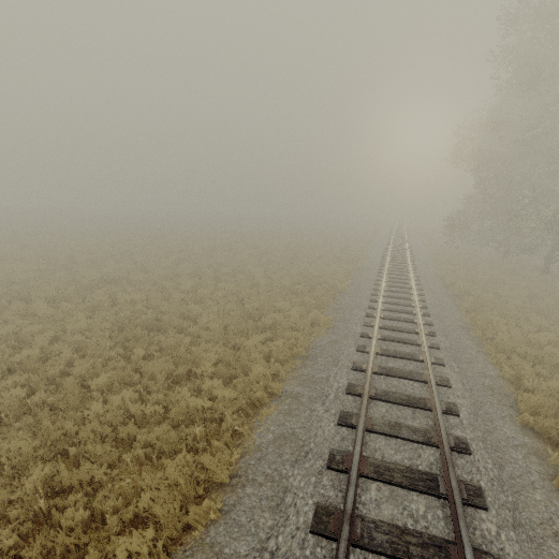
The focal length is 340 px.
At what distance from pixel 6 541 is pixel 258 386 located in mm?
5164

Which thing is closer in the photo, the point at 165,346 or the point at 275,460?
the point at 275,460

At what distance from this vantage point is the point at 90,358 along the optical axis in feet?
31.9

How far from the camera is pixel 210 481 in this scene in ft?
19.8

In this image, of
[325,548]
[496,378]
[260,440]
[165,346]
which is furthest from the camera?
[165,346]

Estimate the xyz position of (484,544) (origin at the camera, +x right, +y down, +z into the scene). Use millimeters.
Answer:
(2818, 3646, 4479)

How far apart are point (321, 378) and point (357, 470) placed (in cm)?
358

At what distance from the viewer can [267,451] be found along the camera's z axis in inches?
248

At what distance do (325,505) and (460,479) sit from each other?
2.46m

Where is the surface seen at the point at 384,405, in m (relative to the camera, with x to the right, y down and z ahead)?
(2.40, 2.87, 7.61)

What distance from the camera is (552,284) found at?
21.4m

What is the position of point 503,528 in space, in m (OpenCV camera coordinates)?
(3.25, 3.61, 4.72)

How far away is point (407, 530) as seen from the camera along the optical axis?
4.60m

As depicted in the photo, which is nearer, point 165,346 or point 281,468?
point 281,468

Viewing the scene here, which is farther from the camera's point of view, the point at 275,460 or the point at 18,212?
the point at 18,212

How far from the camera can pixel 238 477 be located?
574 centimetres

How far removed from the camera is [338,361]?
978 cm

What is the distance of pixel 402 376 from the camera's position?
880 cm

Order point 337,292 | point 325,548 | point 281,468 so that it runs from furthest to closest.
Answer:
point 337,292 → point 281,468 → point 325,548
